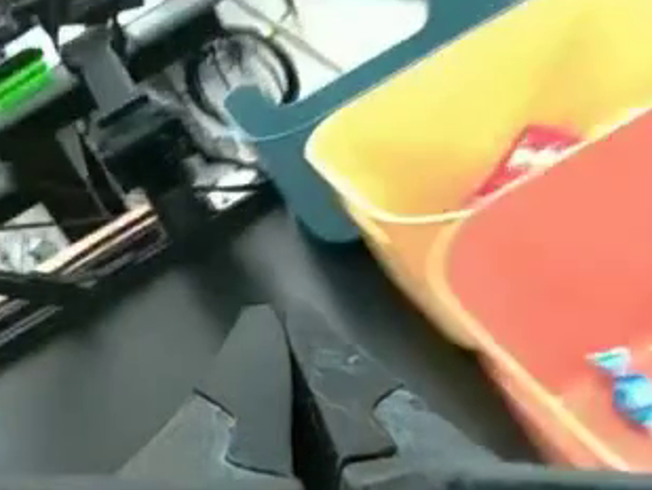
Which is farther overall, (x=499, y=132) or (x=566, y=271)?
(x=499, y=132)

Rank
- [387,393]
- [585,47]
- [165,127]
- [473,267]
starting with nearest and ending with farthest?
[387,393]
[473,267]
[585,47]
[165,127]

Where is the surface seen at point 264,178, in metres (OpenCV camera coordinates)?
(-0.064, -0.068, 0.701)

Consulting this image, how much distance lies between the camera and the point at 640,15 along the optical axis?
531 millimetres

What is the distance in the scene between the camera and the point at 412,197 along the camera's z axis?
1.781ft

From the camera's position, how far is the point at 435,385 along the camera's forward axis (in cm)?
42.9

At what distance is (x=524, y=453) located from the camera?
14.60 inches

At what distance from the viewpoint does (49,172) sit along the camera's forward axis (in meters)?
0.976

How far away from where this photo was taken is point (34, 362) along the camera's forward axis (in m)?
0.637

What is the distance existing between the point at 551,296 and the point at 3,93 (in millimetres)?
828

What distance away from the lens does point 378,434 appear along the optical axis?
0.069 meters

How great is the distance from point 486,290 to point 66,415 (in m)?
0.365

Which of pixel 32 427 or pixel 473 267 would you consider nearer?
pixel 473 267

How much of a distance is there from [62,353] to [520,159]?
0.439 m

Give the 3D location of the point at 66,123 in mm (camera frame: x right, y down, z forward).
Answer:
(-378, -177, 951)

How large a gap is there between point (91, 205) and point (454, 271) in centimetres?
78.4

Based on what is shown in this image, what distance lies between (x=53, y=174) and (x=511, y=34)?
0.712 m

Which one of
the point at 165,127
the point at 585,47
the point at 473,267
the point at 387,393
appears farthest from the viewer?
the point at 165,127

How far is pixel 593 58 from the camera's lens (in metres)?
0.552

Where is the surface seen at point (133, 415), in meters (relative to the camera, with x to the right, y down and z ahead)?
(-0.147, 0.131, 0.514)

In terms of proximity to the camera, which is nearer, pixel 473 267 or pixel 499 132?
pixel 473 267

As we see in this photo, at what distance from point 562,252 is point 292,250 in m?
0.281

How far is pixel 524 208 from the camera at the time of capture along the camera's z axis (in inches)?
14.10
